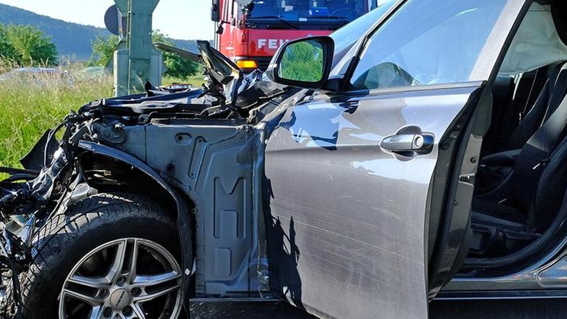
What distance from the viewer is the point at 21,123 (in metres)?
9.43

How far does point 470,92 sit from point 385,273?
0.67m

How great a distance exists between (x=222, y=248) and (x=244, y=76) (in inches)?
37.7

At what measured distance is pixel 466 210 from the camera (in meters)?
2.97

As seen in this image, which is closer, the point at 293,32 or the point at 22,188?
the point at 22,188

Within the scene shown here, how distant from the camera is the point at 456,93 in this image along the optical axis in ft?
9.46

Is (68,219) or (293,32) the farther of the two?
(293,32)

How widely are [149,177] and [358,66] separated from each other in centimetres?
111

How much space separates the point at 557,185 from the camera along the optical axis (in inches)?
154

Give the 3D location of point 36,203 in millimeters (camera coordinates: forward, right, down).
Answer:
(3898, -1101, 200)

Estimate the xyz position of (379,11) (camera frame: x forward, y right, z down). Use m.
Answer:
(3.88, 0.43, -0.66)

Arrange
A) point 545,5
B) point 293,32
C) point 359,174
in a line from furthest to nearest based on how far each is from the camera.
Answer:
point 293,32
point 545,5
point 359,174

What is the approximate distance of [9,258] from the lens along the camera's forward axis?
10.9 feet

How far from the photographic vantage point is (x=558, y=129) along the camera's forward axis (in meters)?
4.22

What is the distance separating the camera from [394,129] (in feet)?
9.91

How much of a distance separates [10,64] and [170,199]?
9.67 metres

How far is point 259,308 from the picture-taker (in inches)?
144

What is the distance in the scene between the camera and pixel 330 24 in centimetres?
1375

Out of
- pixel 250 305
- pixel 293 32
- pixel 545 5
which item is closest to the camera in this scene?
pixel 250 305

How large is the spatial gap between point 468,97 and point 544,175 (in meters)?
1.35

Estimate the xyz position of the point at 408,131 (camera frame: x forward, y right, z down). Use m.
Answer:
(2.93, 0.43, -0.09)

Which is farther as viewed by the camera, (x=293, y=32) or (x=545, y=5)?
(x=293, y=32)

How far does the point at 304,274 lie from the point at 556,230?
1057 mm
